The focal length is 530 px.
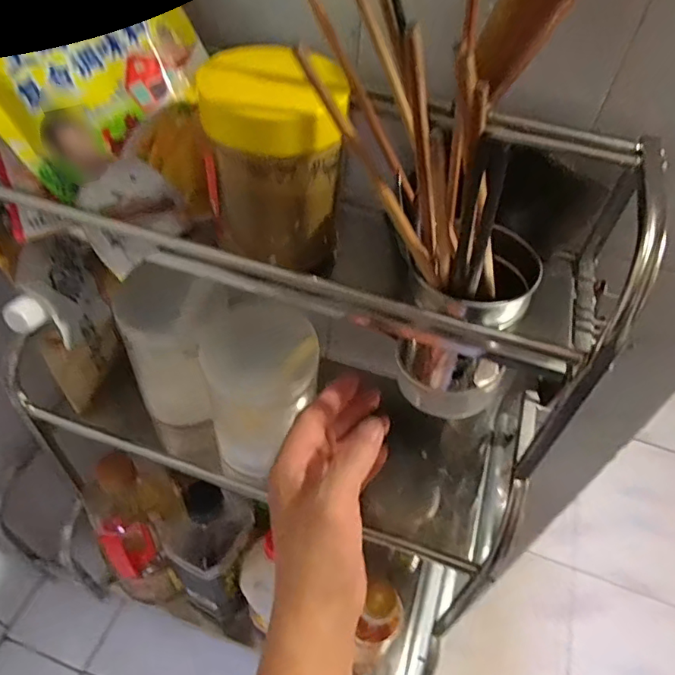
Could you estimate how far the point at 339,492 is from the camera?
0.988ft

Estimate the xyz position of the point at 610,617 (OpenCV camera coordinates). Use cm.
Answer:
(70.2, 72.1, 136.9)

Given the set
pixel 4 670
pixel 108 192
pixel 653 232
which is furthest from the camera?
pixel 4 670

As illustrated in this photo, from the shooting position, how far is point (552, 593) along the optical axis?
1.375 meters

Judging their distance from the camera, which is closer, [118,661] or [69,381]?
[69,381]

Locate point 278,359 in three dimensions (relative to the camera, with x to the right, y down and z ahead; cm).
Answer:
(-4.3, 1.6, 38.9)

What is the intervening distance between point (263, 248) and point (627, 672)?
151.6cm

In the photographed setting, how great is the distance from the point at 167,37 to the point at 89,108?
63 mm

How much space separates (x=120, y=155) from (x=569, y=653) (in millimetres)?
1504

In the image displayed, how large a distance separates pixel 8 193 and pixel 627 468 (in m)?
1.775

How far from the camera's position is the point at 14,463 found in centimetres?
56.2

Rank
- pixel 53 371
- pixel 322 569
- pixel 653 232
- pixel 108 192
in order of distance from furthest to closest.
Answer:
pixel 53 371 → pixel 108 192 → pixel 322 569 → pixel 653 232

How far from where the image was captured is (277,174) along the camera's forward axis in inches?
10.69

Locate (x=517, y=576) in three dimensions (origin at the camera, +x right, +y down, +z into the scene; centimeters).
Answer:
(48.5, 64.2, 143.2)

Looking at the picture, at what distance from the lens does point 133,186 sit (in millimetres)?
328

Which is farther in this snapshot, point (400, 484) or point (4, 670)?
point (4, 670)

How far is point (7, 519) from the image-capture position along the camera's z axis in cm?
57.8

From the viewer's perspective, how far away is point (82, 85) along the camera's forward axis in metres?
0.301

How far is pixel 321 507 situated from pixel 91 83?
273 mm

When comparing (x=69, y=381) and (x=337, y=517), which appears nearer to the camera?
(x=337, y=517)

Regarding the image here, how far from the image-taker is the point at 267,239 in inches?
12.43

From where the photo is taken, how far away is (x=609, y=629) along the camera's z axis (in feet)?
4.426

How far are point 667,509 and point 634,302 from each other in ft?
5.451
